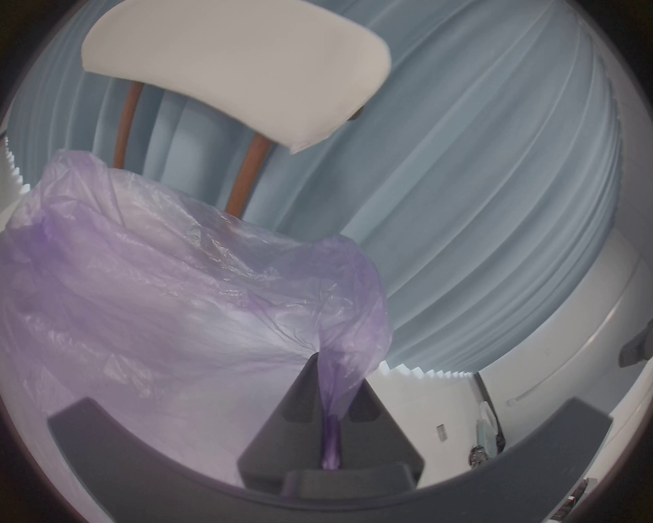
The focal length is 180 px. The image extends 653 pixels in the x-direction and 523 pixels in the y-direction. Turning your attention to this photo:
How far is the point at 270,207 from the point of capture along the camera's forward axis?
31.3 cm

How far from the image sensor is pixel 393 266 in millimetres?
406

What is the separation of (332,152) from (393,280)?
0.313 m

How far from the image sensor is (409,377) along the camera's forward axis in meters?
0.952

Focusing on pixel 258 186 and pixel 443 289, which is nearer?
pixel 258 186

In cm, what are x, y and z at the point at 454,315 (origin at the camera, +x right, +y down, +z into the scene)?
(48.4, 20.1, 56.1)

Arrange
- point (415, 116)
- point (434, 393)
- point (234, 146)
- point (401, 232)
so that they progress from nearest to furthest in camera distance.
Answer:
point (415, 116) → point (234, 146) → point (401, 232) → point (434, 393)

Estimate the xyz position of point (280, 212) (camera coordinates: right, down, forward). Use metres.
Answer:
(-0.097, -0.104, 0.360)

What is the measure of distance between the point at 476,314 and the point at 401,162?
77.5 centimetres

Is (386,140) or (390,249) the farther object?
(390,249)

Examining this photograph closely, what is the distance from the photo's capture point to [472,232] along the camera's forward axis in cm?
39.8

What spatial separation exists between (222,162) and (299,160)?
0.536ft

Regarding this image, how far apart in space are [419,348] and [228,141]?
1052 millimetres

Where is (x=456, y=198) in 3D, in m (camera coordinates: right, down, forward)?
(0.280, -0.137, 0.315)

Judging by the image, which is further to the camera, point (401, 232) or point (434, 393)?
point (434, 393)

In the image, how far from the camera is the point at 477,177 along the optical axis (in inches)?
11.12

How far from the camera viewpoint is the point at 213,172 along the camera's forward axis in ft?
0.963

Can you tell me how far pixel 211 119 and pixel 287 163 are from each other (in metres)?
0.176

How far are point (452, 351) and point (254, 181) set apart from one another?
1.280m

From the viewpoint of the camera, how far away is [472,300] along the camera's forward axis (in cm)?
52.1

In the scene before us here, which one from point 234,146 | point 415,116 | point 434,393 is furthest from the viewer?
point 434,393

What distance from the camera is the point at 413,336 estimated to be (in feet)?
2.109

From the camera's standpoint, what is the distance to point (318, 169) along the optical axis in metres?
0.330
